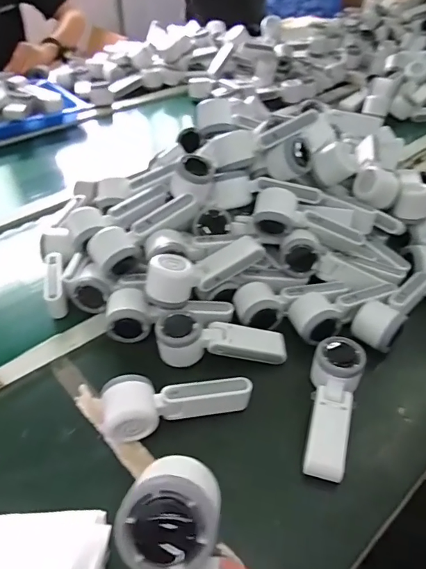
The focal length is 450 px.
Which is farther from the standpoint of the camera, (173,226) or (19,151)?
(19,151)

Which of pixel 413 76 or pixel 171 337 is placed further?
pixel 413 76

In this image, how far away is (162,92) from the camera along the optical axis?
1.373 meters

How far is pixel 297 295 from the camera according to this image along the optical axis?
61.5cm

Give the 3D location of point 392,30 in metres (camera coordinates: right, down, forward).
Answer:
(0.574, -0.808, 1.436)

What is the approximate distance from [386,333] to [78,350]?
0.402 m

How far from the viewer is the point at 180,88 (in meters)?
1.361

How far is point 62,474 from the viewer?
482 millimetres

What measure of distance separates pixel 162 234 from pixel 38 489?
1.170 ft

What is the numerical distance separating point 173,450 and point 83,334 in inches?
8.13

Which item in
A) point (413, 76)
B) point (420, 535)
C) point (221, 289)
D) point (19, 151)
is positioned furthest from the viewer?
point (413, 76)

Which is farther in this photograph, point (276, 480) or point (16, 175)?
point (16, 175)

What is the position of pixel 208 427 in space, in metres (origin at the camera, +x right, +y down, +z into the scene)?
(-0.005, 0.173, 0.536)

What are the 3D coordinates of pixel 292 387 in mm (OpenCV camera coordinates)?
(97, 125, 541)

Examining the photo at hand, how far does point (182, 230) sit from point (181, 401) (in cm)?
27.7

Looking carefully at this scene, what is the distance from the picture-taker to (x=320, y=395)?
513mm

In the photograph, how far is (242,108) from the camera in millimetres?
901

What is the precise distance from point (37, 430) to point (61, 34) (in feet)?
4.476

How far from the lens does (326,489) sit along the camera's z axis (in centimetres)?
46.4

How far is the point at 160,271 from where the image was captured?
0.575 metres

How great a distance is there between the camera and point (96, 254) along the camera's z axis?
0.628 m

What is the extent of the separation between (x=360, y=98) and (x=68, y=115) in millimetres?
773

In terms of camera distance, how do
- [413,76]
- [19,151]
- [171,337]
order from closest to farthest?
1. [171,337]
2. [19,151]
3. [413,76]
